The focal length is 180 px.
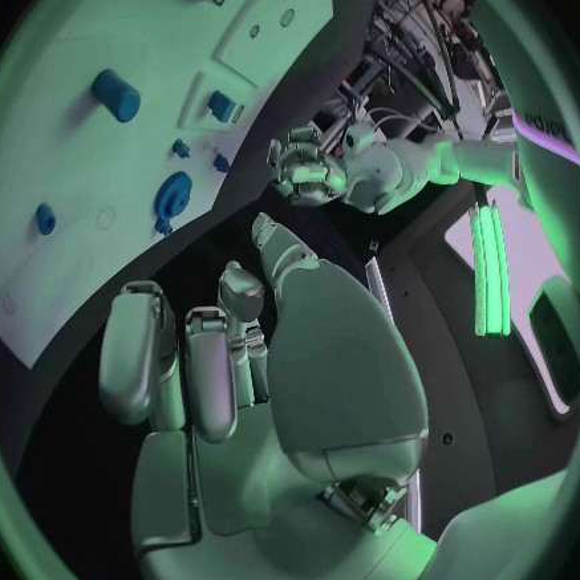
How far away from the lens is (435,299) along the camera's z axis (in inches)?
61.41

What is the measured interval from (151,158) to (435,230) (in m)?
2.976

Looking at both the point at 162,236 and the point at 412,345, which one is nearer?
the point at 162,236

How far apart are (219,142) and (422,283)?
91.41 inches

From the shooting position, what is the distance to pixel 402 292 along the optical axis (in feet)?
6.513

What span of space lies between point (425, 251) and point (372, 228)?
91.9cm

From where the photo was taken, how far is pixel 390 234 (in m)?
2.686

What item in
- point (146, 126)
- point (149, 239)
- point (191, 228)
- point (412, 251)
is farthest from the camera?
point (412, 251)

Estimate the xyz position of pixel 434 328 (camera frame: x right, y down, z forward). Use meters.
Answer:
(1.430, 0.290, 1.416)

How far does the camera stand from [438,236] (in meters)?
1.931

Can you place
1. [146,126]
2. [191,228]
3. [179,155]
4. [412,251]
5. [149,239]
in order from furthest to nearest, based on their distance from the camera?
[412,251] → [191,228] → [149,239] → [179,155] → [146,126]

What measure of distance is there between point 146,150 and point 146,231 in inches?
4.38

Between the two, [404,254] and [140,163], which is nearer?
[140,163]

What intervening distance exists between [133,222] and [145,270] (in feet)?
0.426

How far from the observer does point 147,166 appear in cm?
13.3

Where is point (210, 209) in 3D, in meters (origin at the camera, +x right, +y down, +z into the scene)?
(-0.181, -0.150, 0.369)

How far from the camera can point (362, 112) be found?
1124 millimetres

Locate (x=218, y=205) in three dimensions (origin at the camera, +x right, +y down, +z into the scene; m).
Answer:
(-0.180, -0.174, 0.411)

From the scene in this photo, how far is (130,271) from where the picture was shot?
0.214 meters

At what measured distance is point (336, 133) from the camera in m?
1.309

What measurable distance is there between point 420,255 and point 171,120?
2710 millimetres

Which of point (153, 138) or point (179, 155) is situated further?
point (179, 155)

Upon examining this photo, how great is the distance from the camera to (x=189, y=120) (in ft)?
0.441
